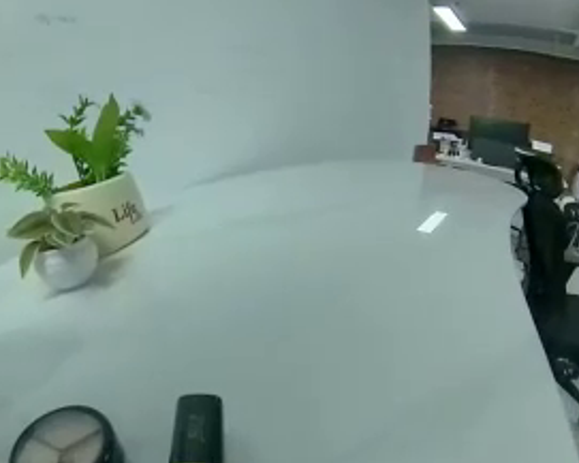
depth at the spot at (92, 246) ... 26cm
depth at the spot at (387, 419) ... 14cm
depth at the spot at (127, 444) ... 11cm
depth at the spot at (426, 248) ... 34cm
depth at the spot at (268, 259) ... 30cm
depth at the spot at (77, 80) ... 43cm
